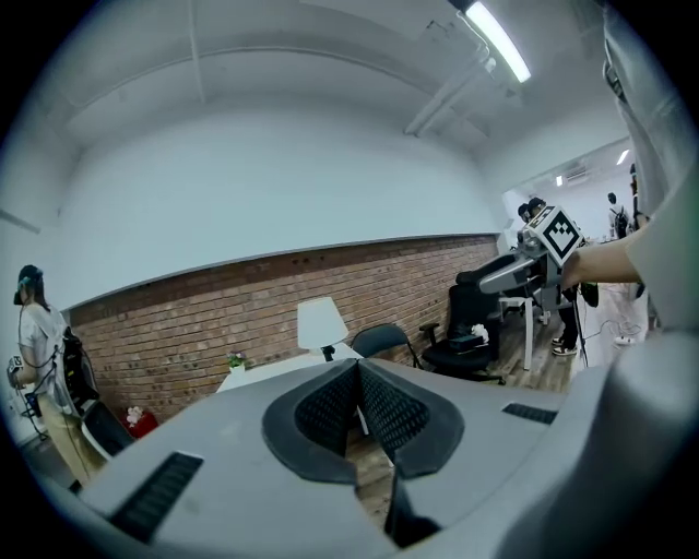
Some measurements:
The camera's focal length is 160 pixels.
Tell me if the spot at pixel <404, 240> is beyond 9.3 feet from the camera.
Nope.
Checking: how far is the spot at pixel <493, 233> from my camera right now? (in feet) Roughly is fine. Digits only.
7
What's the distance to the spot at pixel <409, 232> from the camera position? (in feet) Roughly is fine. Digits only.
4
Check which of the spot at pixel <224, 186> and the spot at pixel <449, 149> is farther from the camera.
spot at pixel <449, 149>
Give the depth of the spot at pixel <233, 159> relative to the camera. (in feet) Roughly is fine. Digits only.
3
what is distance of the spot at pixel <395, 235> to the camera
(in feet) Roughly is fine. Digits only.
4
